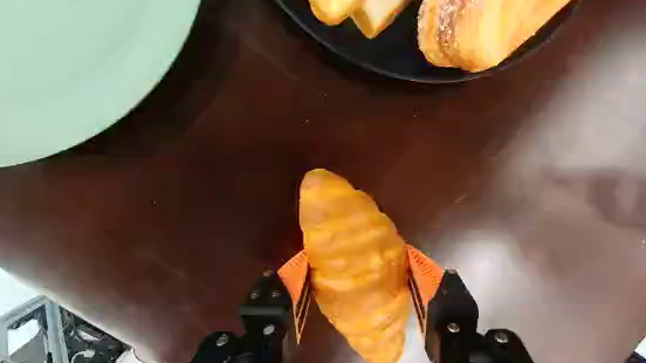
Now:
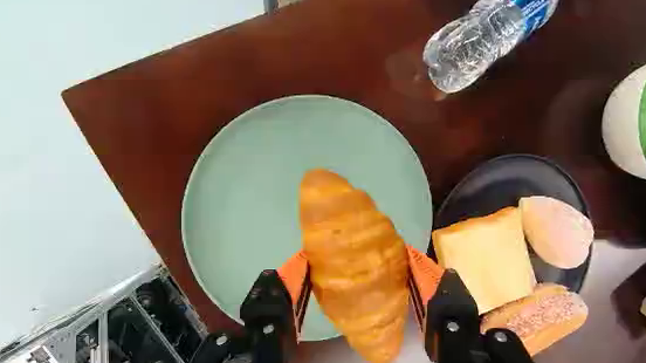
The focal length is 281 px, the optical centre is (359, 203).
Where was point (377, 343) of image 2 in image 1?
moved
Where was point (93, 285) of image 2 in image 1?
hidden
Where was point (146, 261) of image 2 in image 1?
hidden
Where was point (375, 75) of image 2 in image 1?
out of view
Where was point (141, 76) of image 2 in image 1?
out of view
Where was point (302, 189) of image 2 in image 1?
moved
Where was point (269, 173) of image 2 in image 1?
out of view
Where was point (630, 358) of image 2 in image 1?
out of view
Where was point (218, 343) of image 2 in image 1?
on the gripper
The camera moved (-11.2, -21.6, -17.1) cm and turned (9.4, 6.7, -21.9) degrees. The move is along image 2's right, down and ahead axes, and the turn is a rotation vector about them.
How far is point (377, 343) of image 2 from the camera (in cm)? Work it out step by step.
In image 1: it moved, so can't triangulate
Estimated depth ≈ 17.7 cm
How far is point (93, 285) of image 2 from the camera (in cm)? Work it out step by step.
In image 1: hidden, so can't triangulate
Estimated depth ≈ 87.3 cm
